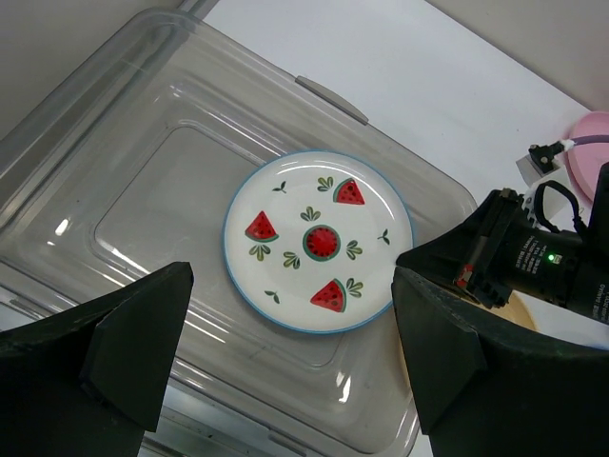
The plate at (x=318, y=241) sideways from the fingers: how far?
2.0 cm to the right
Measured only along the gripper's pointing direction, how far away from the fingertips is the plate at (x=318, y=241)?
17.4 cm
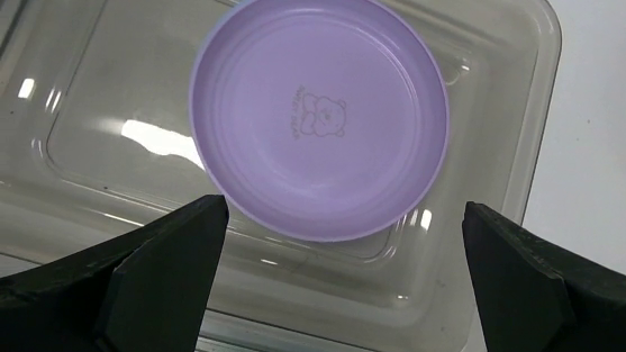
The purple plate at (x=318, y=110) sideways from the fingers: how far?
2.6 cm to the left
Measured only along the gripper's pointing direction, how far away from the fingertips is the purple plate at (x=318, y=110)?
15.3 cm
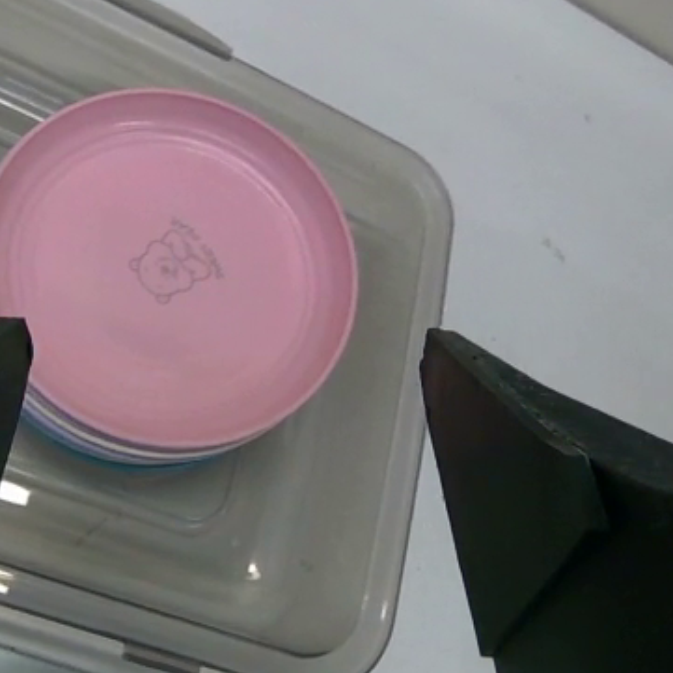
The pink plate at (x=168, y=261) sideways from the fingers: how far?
3.9 cm to the left
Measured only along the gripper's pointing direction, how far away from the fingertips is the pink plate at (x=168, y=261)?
16.7 cm
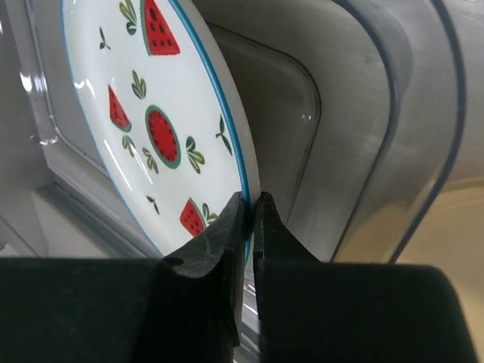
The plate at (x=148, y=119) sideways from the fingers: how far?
7.1 cm to the left
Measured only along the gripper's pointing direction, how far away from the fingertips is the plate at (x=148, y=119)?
7.5 cm
